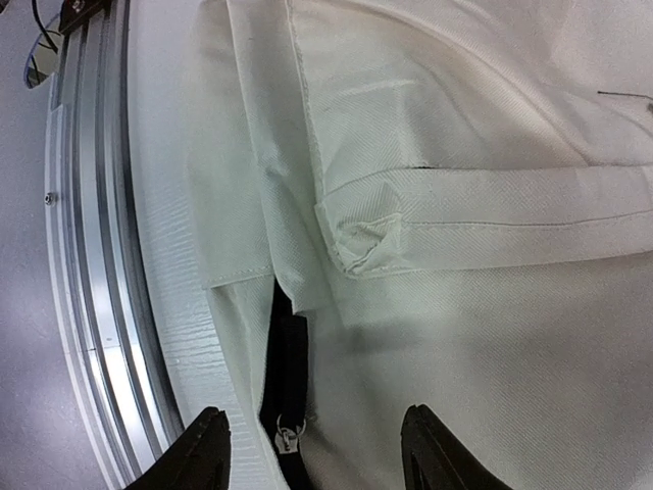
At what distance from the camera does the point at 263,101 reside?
0.515ft

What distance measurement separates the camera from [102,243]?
0.694ft

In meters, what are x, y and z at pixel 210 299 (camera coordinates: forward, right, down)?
(0.183, -0.059, 0.029)

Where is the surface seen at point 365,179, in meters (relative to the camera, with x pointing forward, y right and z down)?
(0.134, 0.018, -0.026)

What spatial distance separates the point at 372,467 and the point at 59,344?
0.245 metres

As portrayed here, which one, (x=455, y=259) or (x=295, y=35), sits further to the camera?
(x=295, y=35)

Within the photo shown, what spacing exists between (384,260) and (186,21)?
0.234 m

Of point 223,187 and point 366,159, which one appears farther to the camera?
point 223,187

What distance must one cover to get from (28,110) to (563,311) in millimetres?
447

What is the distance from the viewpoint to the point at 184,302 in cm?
20.3

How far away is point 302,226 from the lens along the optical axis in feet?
0.502

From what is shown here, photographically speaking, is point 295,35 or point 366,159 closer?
point 366,159

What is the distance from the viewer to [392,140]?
0.436 feet

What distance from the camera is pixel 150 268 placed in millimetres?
211

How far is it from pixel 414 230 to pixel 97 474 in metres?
0.301

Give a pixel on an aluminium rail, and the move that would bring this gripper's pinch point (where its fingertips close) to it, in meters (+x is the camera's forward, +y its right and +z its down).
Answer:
[92,255], offset (0.119, -0.162, -0.044)

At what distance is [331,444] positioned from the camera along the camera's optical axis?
0.424 feet

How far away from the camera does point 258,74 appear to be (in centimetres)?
15.9
